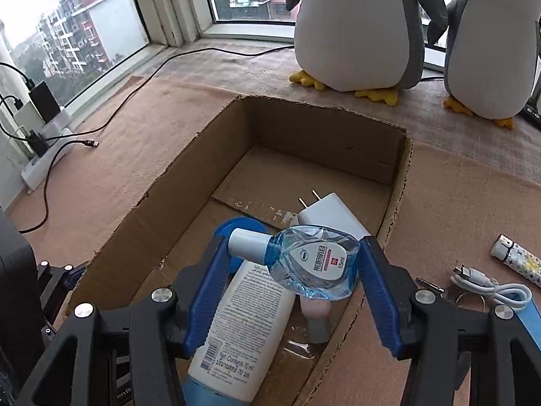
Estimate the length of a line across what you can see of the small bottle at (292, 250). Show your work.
Actual span ≈ 2.6 cm
Edges: (289, 290), (295, 226)
Apparent span = sqrt((295 - 289)^2 + (290 - 226)^2) = 64 px
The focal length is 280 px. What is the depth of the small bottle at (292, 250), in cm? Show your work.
Distance = focal length * actual span / apparent span = 280 * 2.6 / 64 = 11.4 cm
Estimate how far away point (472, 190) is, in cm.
23.2
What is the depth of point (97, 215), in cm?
26.5
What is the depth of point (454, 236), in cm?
20.5
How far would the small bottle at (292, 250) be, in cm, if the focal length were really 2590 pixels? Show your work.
Distance = focal length * actual span / apparent span = 2590 * 2.6 / 64 = 105.2 cm
